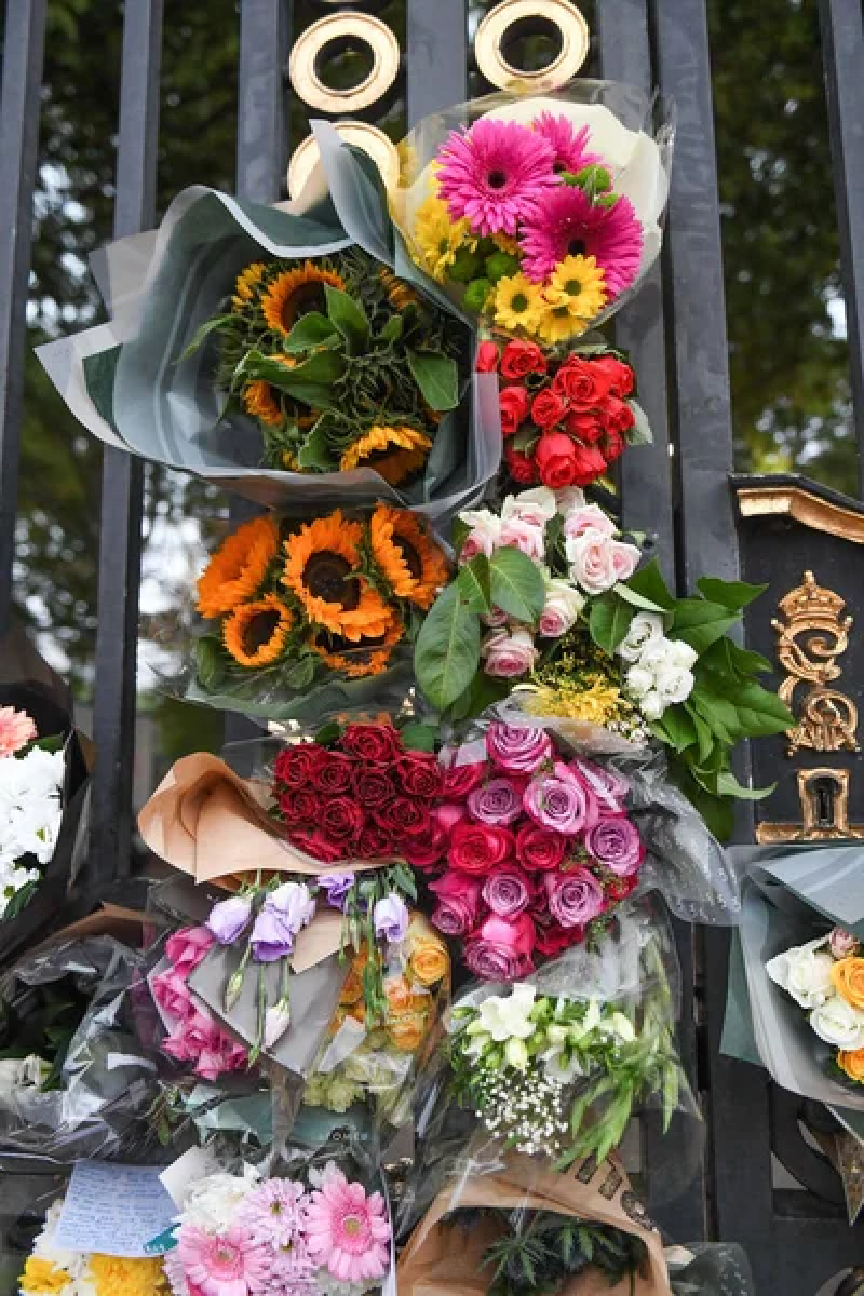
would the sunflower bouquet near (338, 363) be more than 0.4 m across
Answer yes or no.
No.
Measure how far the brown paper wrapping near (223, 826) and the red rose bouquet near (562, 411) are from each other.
0.4 m.
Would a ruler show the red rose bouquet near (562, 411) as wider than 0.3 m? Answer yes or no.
No.
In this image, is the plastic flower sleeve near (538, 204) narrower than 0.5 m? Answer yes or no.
Yes.
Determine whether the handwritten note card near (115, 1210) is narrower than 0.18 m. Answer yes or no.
Yes.
